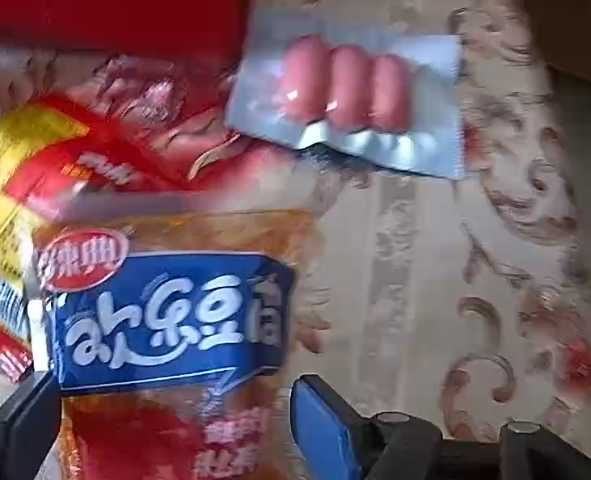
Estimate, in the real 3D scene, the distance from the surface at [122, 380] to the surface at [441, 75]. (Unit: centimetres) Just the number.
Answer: 17.9
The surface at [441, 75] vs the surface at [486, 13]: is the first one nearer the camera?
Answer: yes
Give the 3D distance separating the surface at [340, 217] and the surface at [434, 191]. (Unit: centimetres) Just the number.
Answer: 4.1
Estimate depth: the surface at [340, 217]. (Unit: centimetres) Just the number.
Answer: 21.7
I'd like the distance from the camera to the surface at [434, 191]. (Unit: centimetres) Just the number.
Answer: 22.8
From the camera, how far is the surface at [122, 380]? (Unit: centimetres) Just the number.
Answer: 14.3
